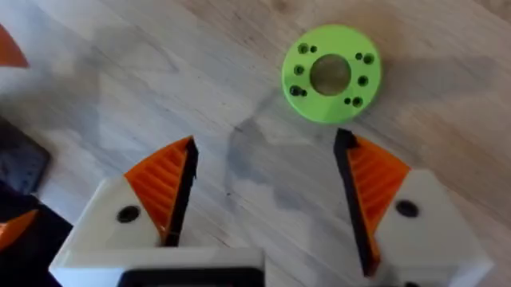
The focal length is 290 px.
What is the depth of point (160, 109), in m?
0.329
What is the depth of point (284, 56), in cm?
30.1
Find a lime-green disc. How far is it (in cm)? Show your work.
Location: (331, 73)
Opposite edges: (296, 109), (367, 38)
Size in pixels = sqrt((367 - 296)^2 + (109 - 38)^2) = 100 px
Physical size ≈ 9.2 cm
Distance = focal length * physical size / size in pixels = 290 * 9.2 / 100 = 26.7 cm
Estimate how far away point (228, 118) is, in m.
0.320
